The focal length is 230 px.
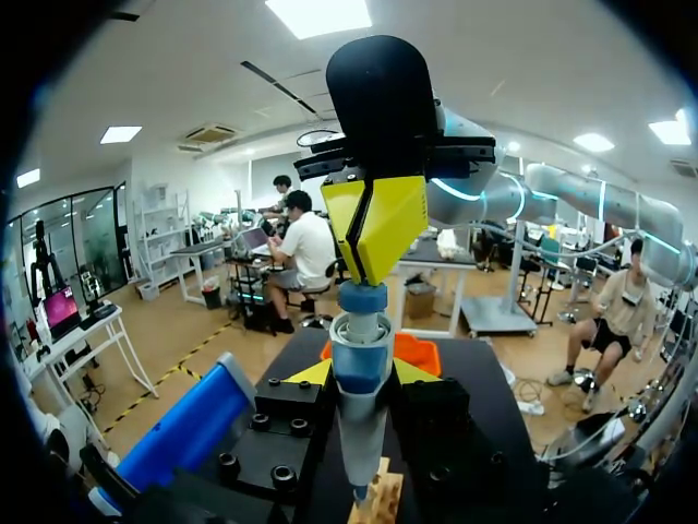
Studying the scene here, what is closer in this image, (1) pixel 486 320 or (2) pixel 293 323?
(1) pixel 486 320

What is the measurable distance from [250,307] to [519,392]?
270.4 cm

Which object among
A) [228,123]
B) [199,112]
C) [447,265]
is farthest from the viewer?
[228,123]

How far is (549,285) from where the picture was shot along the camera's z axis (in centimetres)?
301.1

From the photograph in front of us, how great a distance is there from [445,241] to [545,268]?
45.15 inches

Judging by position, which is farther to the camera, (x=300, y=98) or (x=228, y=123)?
(x=228, y=123)

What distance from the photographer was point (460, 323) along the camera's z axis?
224.3 centimetres

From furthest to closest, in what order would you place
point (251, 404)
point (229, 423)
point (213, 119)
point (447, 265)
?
point (213, 119), point (447, 265), point (251, 404), point (229, 423)

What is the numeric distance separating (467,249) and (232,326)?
4.394 metres

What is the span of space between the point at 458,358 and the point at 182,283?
3.504m

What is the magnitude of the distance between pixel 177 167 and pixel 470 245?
6.482 metres

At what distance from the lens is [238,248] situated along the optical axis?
6.630 feet

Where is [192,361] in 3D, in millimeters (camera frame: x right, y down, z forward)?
(-1487, 793, 1556)

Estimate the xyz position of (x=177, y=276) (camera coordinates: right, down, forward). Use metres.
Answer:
(-3.600, 0.077, 3.538)

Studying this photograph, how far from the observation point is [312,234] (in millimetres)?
1862

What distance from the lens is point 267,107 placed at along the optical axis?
2.395 m

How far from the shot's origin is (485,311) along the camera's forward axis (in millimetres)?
2240

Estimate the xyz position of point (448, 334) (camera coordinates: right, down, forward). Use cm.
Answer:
(81.6, 56.5, 196.1)

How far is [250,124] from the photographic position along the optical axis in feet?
9.620

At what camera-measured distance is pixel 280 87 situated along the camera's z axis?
1899 millimetres

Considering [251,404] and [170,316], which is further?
[170,316]

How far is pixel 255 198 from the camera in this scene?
5569 millimetres

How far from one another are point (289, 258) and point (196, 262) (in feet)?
5.263
